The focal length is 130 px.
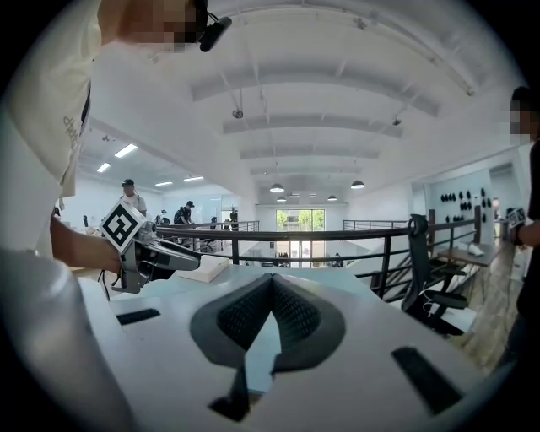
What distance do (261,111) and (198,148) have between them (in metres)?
1.783

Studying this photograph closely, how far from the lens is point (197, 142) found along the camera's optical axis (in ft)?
8.052

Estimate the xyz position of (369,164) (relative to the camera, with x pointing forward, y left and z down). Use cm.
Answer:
(465.5, -437.2, -220.6)

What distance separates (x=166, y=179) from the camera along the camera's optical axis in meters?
4.917

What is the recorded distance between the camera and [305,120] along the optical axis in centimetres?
294.6

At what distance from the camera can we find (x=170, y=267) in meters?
0.187

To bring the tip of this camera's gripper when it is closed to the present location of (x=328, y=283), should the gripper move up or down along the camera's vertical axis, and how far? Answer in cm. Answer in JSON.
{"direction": "down", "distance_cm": 34.6}

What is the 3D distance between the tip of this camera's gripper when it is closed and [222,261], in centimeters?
85.9

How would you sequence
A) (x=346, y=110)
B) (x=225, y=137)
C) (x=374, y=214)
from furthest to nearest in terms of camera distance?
(x=374, y=214) > (x=225, y=137) > (x=346, y=110)

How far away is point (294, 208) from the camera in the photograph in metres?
6.315

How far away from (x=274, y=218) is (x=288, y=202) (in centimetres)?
108.7

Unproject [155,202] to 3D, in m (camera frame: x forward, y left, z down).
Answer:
(4.939, 5.669, -0.558)

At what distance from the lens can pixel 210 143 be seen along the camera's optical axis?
2953 millimetres

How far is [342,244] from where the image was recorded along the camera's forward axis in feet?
23.536

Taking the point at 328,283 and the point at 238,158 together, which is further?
the point at 238,158

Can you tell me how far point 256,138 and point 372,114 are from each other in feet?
11.472

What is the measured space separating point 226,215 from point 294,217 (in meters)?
3.199

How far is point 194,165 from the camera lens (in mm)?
2447

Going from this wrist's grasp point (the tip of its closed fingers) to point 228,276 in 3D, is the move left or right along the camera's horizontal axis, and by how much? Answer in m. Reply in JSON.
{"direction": "left", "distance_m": 0.270}

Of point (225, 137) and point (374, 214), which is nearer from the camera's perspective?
point (225, 137)

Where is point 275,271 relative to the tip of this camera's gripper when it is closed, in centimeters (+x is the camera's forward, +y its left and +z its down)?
(76.3, -3.3, 35.6)

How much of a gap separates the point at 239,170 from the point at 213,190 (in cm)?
141.6

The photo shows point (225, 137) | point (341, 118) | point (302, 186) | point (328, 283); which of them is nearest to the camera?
point (328, 283)

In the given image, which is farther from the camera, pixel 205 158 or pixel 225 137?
pixel 225 137

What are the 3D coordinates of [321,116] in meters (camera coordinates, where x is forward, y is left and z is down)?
(2.751, -1.316, -2.571)

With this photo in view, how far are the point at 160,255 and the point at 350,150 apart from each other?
570.1 cm

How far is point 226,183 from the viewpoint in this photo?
402.6 centimetres
